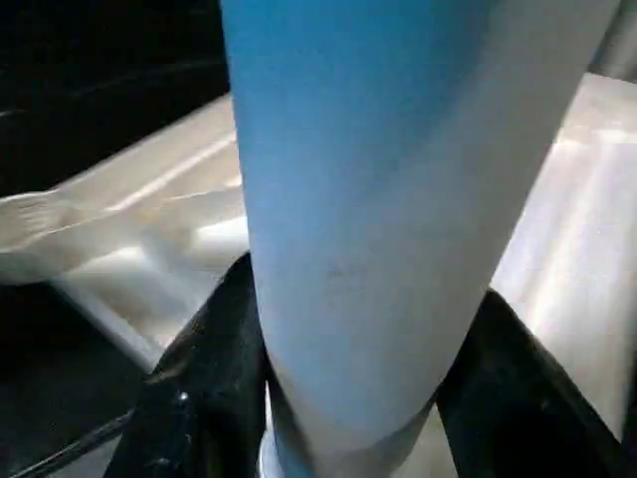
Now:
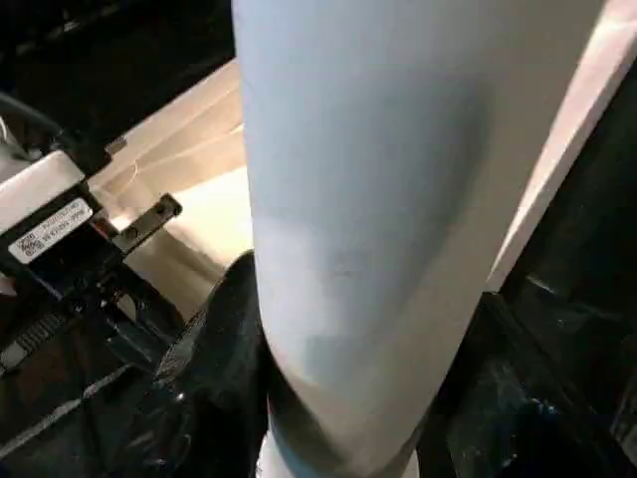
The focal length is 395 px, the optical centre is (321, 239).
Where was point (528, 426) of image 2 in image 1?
on the gripper
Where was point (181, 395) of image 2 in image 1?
on the gripper
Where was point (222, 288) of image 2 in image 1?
on the gripper
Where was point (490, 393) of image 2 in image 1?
on the gripper
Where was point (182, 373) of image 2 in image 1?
on the gripper
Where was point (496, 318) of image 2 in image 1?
on the gripper
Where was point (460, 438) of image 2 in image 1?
on the gripper
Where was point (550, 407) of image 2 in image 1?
on the gripper
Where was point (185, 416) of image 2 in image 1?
on the gripper
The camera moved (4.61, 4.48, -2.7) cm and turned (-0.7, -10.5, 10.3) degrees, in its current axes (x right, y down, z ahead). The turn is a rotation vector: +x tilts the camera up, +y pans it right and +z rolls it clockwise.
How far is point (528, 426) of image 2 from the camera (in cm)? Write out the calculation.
Match in image 1: it moves with the camera, so can't triangulate
Depth ≈ 6.0 cm
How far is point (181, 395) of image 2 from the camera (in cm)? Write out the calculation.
Match in image 1: it moves with the camera, so can't triangulate
Depth ≈ 5.7 cm
